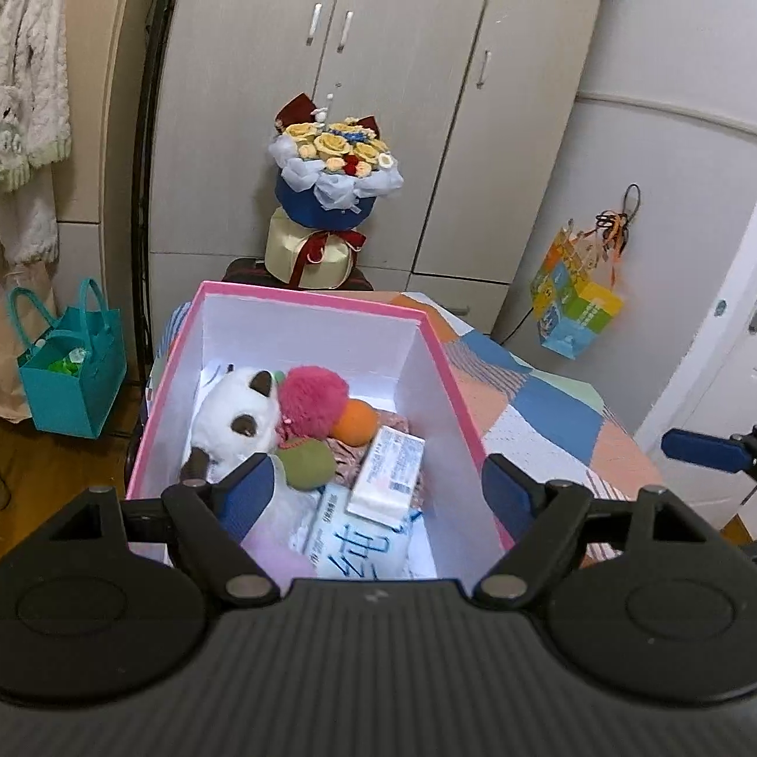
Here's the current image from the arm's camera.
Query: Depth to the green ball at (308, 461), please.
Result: about 0.315 metres
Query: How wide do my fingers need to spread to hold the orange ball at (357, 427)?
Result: about 0.031 metres
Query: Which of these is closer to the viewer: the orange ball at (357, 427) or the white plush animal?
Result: the white plush animal
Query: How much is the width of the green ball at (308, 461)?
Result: about 0.038 metres
